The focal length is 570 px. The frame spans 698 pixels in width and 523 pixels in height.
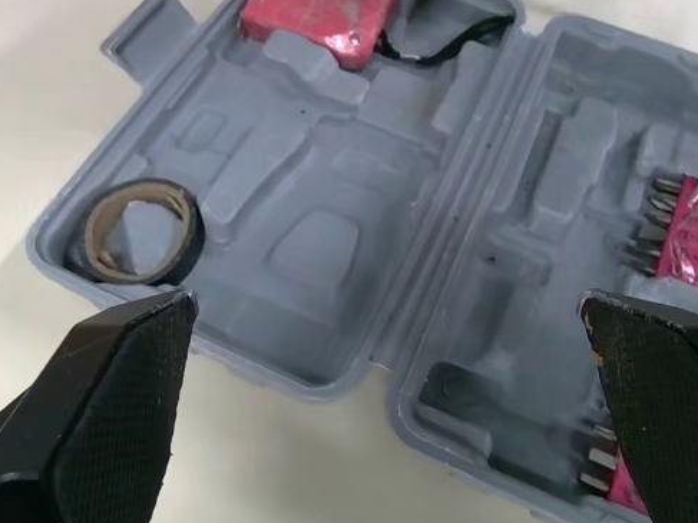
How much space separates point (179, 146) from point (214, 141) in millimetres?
14

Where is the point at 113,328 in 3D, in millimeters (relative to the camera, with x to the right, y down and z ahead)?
(-31, 9, 74)

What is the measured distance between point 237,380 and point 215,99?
0.118 meters

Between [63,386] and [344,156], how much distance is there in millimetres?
171

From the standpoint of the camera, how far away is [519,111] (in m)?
0.220

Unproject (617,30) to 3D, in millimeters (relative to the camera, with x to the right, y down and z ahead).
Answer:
(113, -97, 237)

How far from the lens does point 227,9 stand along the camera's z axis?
0.808 ft

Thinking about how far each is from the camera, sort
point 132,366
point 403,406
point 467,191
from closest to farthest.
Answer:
point 132,366, point 403,406, point 467,191

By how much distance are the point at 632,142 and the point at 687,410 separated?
7.28 inches

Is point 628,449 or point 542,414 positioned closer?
point 628,449

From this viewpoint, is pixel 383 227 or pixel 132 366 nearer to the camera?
pixel 132 366

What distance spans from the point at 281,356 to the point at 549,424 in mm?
88

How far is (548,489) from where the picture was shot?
16.7 cm

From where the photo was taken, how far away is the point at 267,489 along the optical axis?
0.170 meters

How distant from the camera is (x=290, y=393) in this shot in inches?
6.61

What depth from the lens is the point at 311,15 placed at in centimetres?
24.0

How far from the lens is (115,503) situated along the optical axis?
65 millimetres

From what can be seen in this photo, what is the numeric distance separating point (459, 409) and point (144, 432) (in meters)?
0.122

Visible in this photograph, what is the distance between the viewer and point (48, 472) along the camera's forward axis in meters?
0.054

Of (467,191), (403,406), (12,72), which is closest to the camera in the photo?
(403,406)

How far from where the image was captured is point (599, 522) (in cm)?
15.0

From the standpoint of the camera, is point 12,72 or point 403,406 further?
point 12,72

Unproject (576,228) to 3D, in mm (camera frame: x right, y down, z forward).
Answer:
(84, -12, 208)
